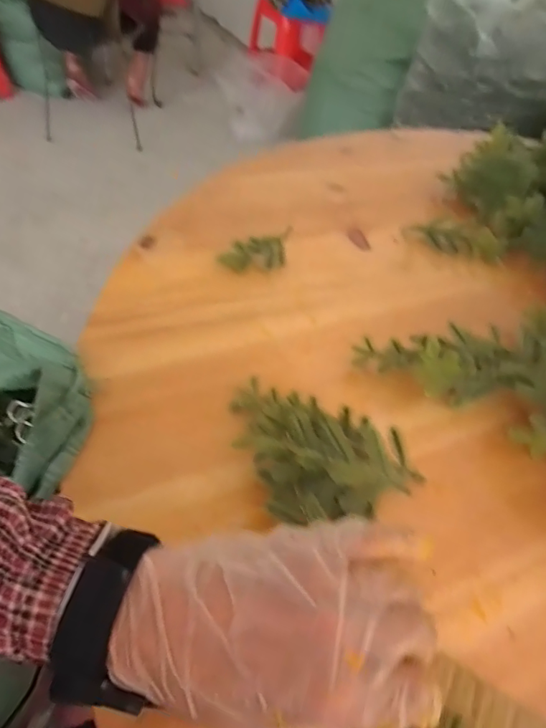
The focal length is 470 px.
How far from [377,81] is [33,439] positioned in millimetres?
2345

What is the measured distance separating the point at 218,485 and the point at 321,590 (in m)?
0.177

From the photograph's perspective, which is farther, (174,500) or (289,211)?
(289,211)

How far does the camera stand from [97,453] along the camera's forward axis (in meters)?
0.365

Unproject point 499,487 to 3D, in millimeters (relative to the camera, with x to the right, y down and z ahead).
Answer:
(187, 102, 387)

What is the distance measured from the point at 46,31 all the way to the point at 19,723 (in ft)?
7.213

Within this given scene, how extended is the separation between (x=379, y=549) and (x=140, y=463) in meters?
0.213

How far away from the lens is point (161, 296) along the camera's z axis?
497 millimetres

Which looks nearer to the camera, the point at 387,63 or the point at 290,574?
the point at 290,574

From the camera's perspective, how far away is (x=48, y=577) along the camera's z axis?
202mm

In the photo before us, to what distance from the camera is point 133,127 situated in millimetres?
2255

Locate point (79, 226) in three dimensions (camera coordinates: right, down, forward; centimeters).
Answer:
(-72.3, -51.2, 174.8)

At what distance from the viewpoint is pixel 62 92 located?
7.236 feet

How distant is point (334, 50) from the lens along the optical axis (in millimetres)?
2141

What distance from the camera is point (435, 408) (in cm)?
43.4

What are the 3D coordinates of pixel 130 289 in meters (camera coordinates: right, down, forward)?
(-0.151, -0.078, 0.495)

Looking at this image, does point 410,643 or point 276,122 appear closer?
point 410,643

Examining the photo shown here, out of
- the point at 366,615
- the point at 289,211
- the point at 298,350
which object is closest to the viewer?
the point at 366,615

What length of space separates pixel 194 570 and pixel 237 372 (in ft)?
0.828

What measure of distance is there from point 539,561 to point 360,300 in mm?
293

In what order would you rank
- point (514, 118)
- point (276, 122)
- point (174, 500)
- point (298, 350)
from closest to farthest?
point (174, 500) < point (298, 350) < point (514, 118) < point (276, 122)

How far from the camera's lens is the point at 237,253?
53.6cm

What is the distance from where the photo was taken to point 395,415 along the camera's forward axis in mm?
431
